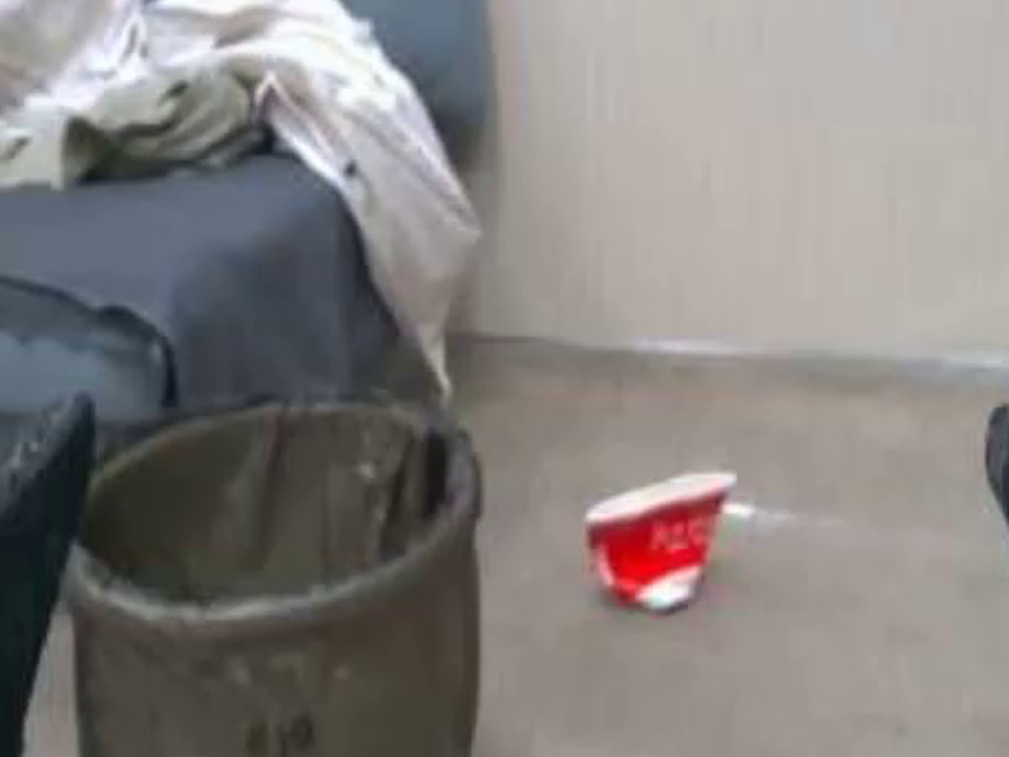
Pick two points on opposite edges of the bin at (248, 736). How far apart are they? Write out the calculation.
Physical span ≈ 21.9 cm
Edge pixels: (81, 735), (470, 739)
Span in the image = √((470 - 81)² + (739 - 735)²) = 389 px
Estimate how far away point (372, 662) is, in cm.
56.4
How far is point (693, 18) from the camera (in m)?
1.461
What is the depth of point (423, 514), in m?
0.696
